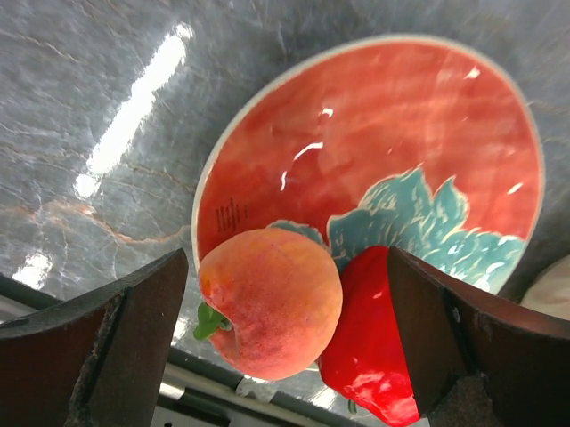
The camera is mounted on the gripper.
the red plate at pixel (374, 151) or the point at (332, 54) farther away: The red plate at pixel (374, 151)
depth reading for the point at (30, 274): 206 millimetres
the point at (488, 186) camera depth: 221 millimetres
